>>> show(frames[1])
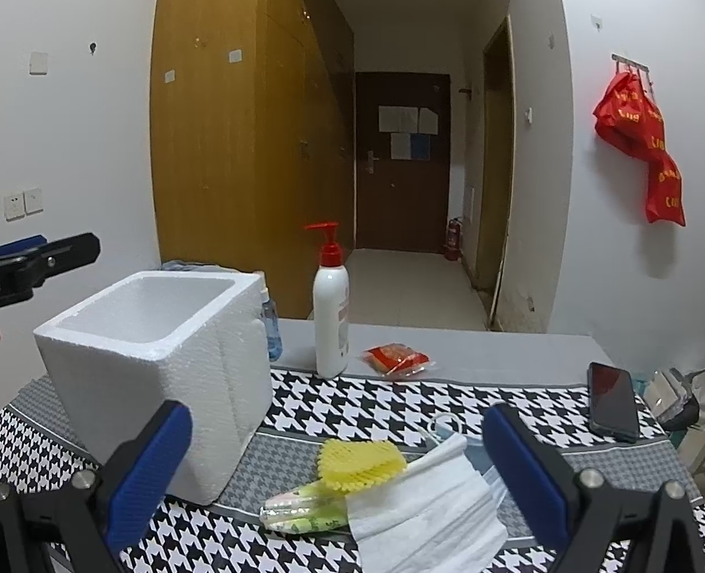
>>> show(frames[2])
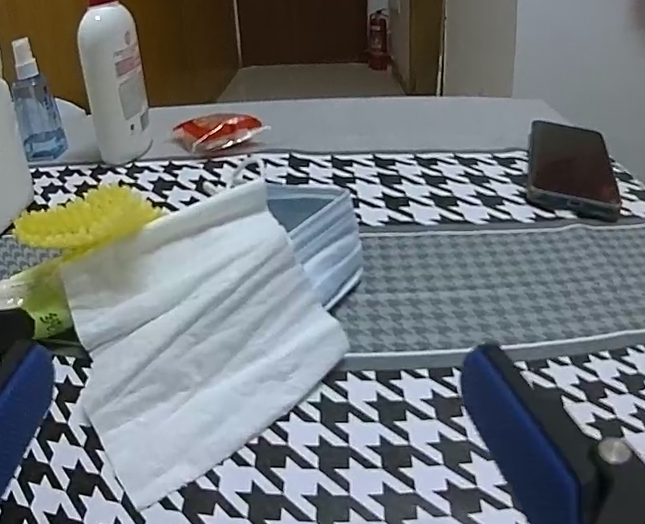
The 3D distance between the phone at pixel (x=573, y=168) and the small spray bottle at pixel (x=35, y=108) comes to 500 millimetres.
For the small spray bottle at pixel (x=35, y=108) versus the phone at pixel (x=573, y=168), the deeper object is the small spray bottle.
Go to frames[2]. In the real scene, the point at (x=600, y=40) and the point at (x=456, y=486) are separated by 1413 millimetres, point to point.
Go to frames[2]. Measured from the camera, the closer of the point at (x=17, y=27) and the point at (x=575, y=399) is the point at (x=575, y=399).
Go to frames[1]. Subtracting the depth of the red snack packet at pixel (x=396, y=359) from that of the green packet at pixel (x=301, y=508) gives -223 millimetres.
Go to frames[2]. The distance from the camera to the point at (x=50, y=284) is 219 millimetres.
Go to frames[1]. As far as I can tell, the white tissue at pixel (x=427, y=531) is 208 millimetres from the camera.
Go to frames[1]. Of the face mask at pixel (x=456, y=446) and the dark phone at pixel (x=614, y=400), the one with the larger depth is the dark phone.
